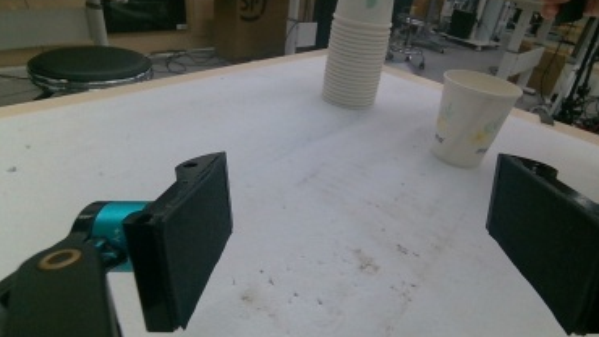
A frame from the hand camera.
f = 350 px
real length of the cup at pixel column 480, row 98? Answer: close to 0.10 meters
Which would the camera see as farther away: the cup at pixel column 480, row 98 or the cardboard box at pixel column 251, row 0? Answer: The cardboard box sits farther back.
Grasp planning: width of the cup at pixel column 480, row 98? Answer: The cup at pixel column 480, row 98: about 0.06 meters.
What is the true 3D distance from the cardboard box at pixel column 251, row 0 to the cup at pixel column 480, row 98? Answer: It comes to 2.41 meters.
